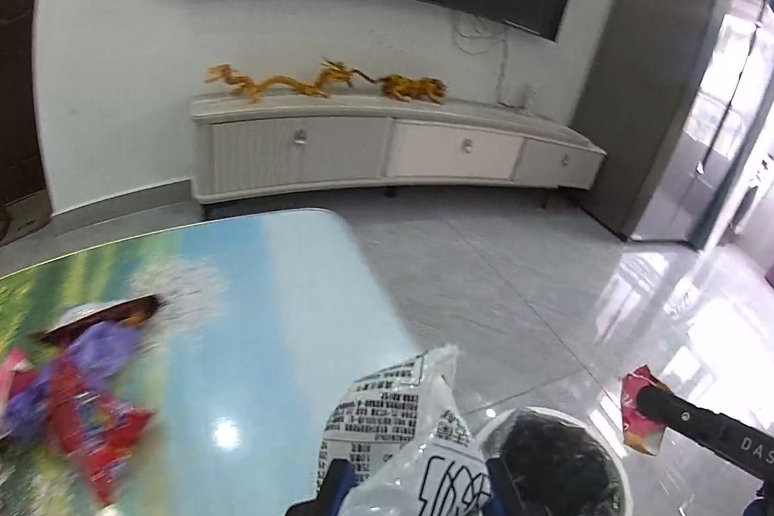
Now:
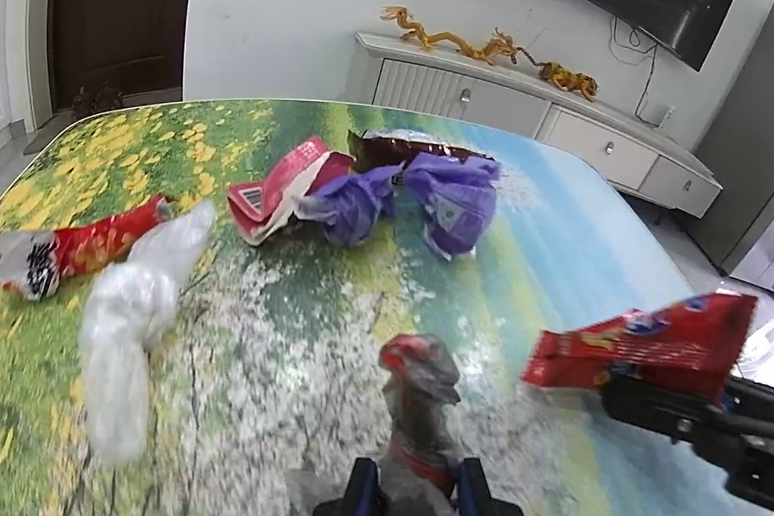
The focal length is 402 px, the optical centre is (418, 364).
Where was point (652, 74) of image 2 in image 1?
[507, 56]
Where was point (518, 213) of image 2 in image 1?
[187, 341]
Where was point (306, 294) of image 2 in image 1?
[19, 488]
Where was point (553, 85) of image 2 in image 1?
[394, 99]
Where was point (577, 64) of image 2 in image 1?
[421, 69]
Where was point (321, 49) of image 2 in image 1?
[163, 125]
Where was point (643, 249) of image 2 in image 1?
[353, 317]
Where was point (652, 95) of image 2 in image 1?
[511, 77]
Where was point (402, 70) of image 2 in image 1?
[232, 130]
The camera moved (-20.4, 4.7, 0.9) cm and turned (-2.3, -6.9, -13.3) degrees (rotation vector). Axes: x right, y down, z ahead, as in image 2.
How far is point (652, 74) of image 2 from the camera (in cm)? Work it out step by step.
Same point in image 1: (507, 56)
Lens distortion: too large to triangulate
Estimated depth ~ 122.5 cm
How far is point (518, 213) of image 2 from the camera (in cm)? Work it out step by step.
Same point in image 1: (187, 341)
Lens distortion: too large to triangulate
Estimated depth ~ 27.1 cm
